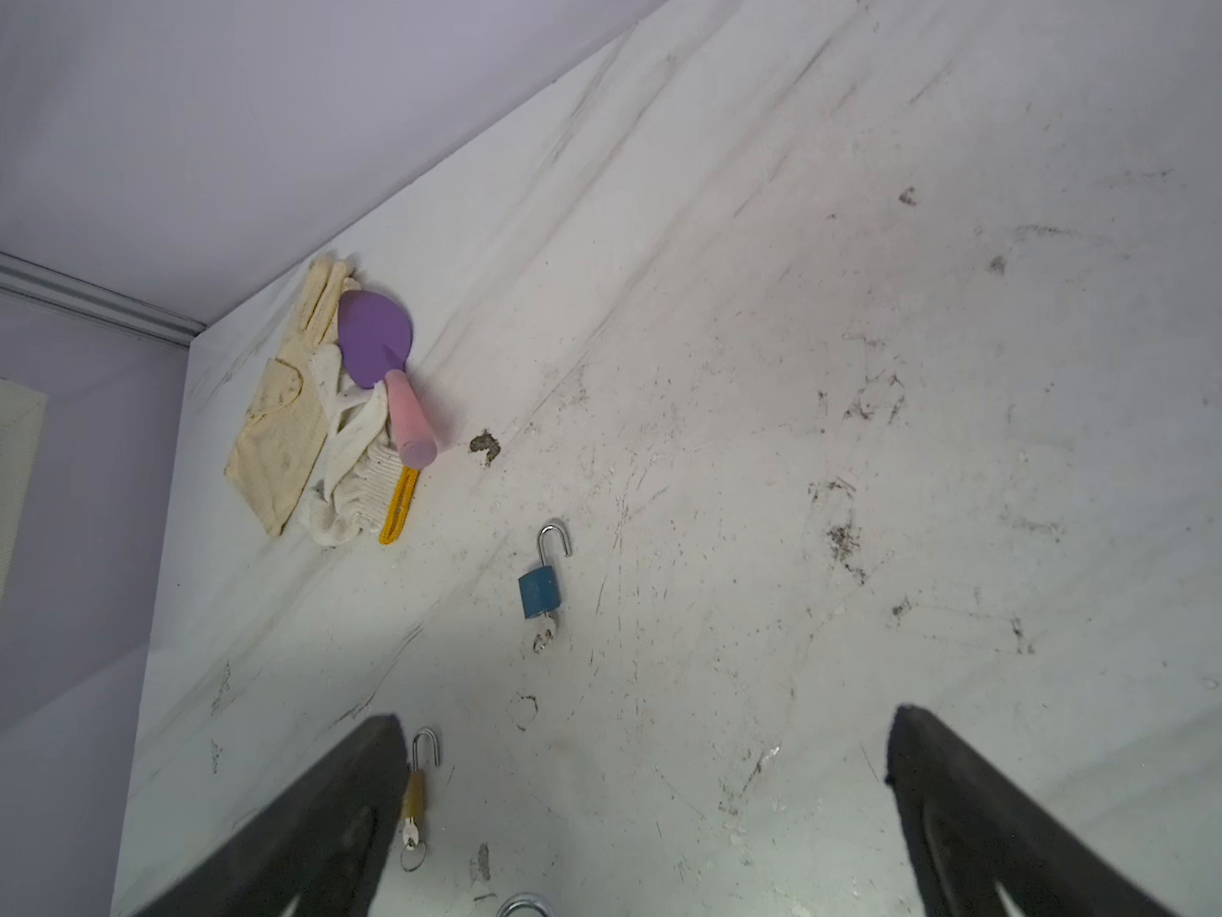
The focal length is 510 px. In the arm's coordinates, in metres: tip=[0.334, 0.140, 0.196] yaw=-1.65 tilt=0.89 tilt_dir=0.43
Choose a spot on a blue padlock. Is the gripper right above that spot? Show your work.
Blue padlock: pixel (540, 581)
Going straight down, the gripper lands at: (832, 651)
Gap right in the image ≈ -0.167 m
Gap up in the image ≈ 0.034 m
Image right, in the arm's axes = (cos(yaw), sin(yaw)) = (cos(-1.65), sin(-1.65)) = (-0.079, -0.997)
Image up, in the arm's axes = (-sin(yaw), cos(yaw)) = (0.997, -0.079)
Move = gap right * image right + gap up * image up = -0.167 * (-0.079, -0.997) + 0.034 * (0.997, -0.079) = (0.047, 0.164) m
Target = tip + move = (0.334, 0.140) + (0.047, 0.164) = (0.381, 0.304) m
Distance to move = sqrt(0.047^2 + 0.164^2) = 0.171 m
Lined up (within 0.02 m)? 0.171 >= 0.02, so no
